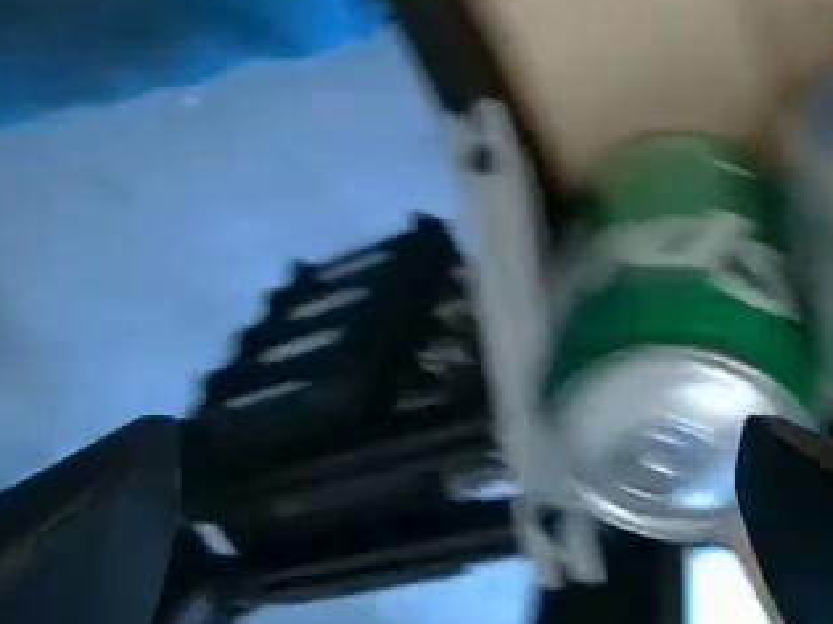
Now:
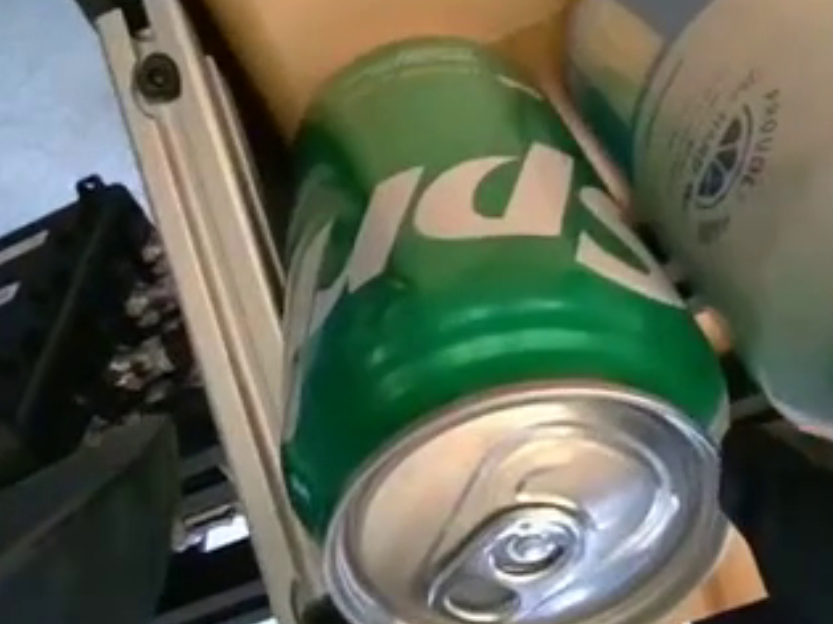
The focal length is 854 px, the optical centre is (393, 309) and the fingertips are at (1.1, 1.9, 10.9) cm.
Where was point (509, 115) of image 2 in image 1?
[713, 189]
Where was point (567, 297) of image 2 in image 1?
[713, 305]
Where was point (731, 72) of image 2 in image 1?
out of view
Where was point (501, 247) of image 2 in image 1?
[682, 274]
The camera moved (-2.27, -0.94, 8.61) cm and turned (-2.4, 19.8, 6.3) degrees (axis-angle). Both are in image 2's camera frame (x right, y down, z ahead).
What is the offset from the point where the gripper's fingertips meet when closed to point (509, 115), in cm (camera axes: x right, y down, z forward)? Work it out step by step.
In image 1: (713, 189)
Lens distortion: small
Without the rotation = (713, 189) rotated by (2.4, -19.8, -6.3) degrees = (390, 144)
Parallax in x = 390 - 509 = -119 px
Pixels from centre = 390 - 393 = -3 px
Depth = (focal length * move right - pixels from centre * move ahead) / parallax = (854 * (-2.27) - (-3) * 8.61) / (-119) = (-1938.58 - (-25.83)) / (-119) = -1912.75 / (-119) = 16.1 cm
Right of the camera = (x - centre x) * depth / focal length = (509 - 393) * 16.1 / 854 = 2.2 cm
Down from the camera = (y - centre y) * depth / focal length = (115 - 309) * 16.1 / 854 = -3.7 cm
From the fingertips = (right, down, depth) - fingertips = (2.2, -3.7, 16.1) - (1.1, 1.9, 10.9) = (1.1, -5.6, 5.2) cm
Would closing now pinch that exact spot? no
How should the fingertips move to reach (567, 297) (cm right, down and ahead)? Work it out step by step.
In image 1: (713, 305)
Lens distortion: small
Without the rotation = (713, 305) rotated by (2.4, -19.8, -6.3) degrees = (401, 253)
Parallax in x = 401 - 567 = -166 px
Pixels from centre = 401 - 393 = 8 px
Depth = (focal length * move right - pixels from centre * move ahead) / parallax = (854 * (-2.27) - 8 * 8.61) / (-166) = (-1938.58 - 68.88) / (-166) = -2007.46 / (-166) = 12.1 cm
Right of the camera = (x - centre x) * depth / focal length = (567 - 393) * 12.1 / 854 = 2.5 cm
Down from the camera = (y - centre y) * depth / focal length = (297 - 309) * 12.1 / 854 = -0.2 cm
From the fingertips = (right, down, depth) - fingertips = (2.5, -0.2, 12.1) - (1.1, 1.9, 10.9) = (1.4, -2.1, 1.2) cm
Would closing now pinch that exact spot? no
